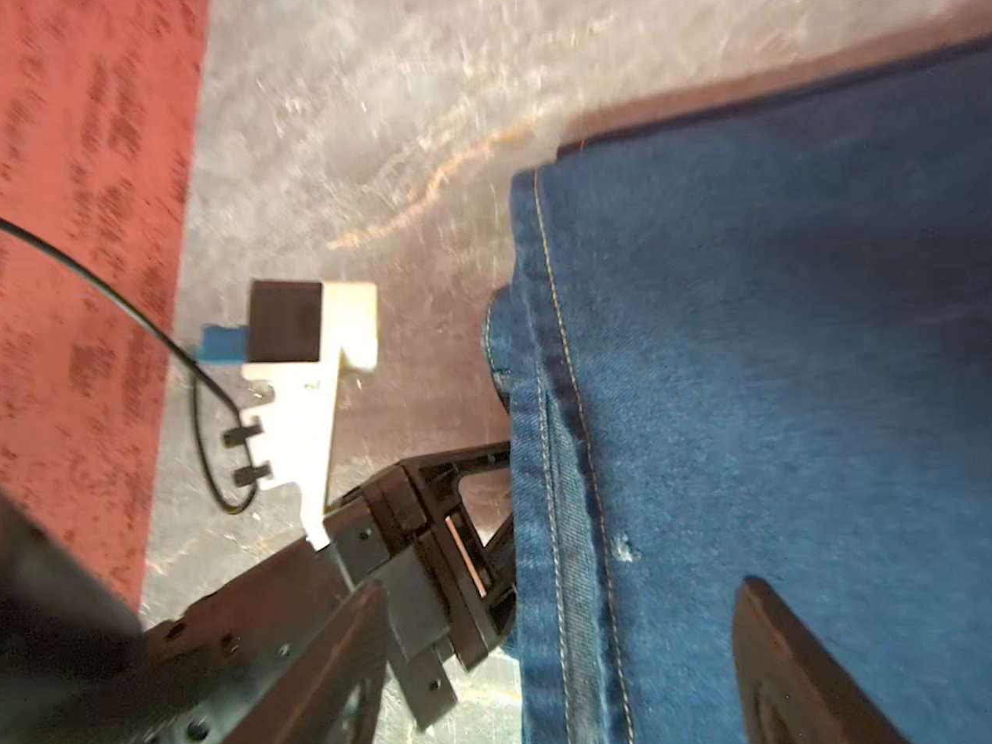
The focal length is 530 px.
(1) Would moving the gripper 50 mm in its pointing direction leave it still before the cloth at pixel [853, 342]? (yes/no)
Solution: Yes
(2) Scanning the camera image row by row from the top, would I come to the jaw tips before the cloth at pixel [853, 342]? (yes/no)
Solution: No
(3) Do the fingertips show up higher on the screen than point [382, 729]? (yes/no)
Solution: Yes
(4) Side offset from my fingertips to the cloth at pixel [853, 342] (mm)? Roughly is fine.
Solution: 104 to the right
